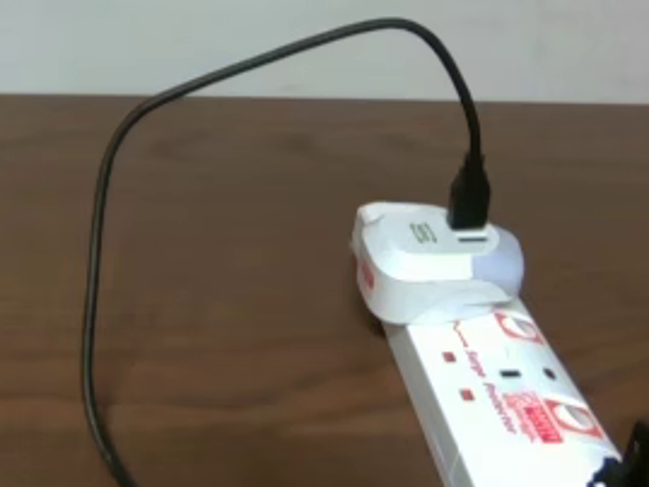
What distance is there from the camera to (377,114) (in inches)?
23.28

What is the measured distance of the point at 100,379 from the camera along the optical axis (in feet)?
1.096

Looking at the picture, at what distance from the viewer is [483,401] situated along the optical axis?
1.053 feet

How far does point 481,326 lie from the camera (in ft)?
1.181

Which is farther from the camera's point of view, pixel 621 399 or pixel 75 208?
pixel 75 208

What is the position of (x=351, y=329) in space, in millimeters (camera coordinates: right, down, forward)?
(11, 41, 381)

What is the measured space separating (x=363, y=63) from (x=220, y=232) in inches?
10.18

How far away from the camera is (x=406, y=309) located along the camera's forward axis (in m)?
0.358

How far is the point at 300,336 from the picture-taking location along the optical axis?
371mm

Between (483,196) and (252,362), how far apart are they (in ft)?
0.417

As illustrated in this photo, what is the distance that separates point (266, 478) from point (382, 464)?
0.152 feet

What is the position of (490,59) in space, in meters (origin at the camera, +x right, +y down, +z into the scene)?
(0.132, -0.150, 0.657)

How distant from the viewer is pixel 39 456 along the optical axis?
0.295m

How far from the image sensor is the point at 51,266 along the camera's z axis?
39.6 centimetres

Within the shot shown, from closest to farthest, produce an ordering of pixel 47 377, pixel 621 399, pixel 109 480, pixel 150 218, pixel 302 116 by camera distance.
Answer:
pixel 109 480, pixel 47 377, pixel 621 399, pixel 150 218, pixel 302 116

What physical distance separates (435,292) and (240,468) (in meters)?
0.117

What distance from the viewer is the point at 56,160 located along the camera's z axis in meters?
0.493

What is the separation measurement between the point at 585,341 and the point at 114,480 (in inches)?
9.33

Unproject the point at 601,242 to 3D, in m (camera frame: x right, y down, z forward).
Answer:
(0.159, -0.001, 0.486)

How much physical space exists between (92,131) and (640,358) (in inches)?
14.27

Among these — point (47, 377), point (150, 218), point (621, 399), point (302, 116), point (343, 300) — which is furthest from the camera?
point (302, 116)

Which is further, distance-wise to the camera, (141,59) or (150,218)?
(141,59)
